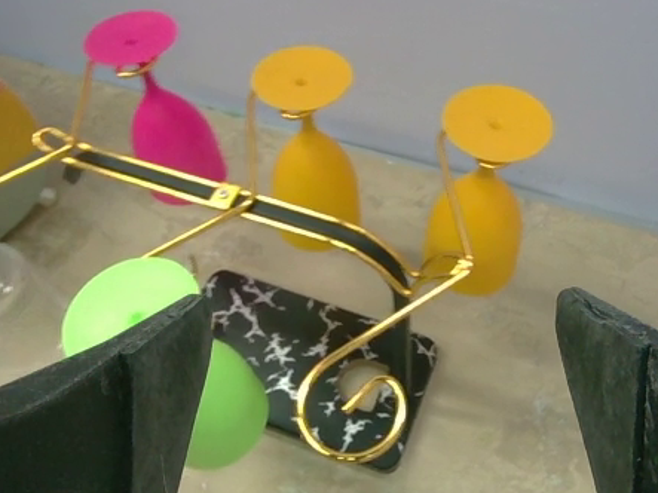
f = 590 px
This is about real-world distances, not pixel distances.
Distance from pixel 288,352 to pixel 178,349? 48 centimeters
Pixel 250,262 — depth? 70 centimeters
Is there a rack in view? Yes
